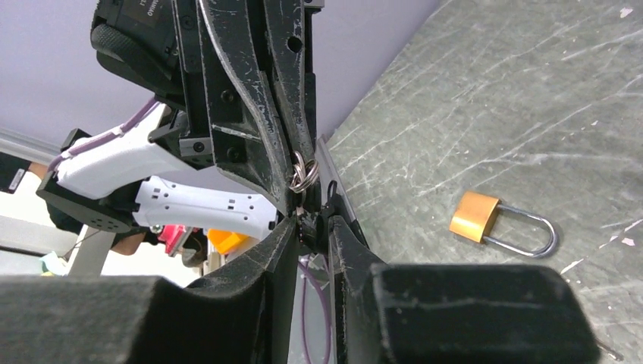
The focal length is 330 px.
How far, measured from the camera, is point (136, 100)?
24.95 inches

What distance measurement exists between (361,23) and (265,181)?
589 millimetres

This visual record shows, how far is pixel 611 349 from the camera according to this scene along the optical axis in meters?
0.27

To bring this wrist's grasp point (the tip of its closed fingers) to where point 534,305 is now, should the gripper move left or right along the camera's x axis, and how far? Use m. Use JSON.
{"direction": "right", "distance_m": 0.026}

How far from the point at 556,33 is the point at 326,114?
0.45 m

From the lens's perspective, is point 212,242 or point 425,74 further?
point 212,242

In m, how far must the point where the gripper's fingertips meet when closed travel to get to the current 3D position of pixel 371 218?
0.42

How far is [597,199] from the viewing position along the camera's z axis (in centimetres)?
31.9

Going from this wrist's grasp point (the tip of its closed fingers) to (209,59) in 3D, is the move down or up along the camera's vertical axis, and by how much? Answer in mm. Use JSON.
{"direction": "up", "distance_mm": 78}

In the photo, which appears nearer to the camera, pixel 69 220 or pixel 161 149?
pixel 161 149

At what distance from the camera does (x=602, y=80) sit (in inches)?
13.98

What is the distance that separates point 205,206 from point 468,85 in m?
0.43

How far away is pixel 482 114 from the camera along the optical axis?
460 mm

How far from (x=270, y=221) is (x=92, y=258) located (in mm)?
650

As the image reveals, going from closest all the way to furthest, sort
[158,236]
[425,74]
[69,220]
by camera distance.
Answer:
[425,74] → [69,220] → [158,236]

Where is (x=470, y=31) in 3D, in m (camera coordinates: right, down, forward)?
(0.236, -0.246, 0.539)

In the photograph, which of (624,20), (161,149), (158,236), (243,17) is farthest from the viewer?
(158,236)

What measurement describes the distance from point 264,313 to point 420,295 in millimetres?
41

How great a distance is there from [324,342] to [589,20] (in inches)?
22.55

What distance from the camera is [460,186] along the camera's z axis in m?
0.45

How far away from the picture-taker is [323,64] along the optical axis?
2.231 feet

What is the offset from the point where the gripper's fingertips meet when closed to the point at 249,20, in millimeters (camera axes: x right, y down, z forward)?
(-31, -93, 3)

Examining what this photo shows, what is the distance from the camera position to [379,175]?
0.58 meters

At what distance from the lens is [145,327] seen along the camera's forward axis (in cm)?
3.1

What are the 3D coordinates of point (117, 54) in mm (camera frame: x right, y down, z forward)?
(-141, -85, 219)

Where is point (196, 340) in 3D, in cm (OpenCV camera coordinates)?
(-1.6, 2.0, 4.0)

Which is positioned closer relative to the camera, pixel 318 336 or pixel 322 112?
pixel 318 336
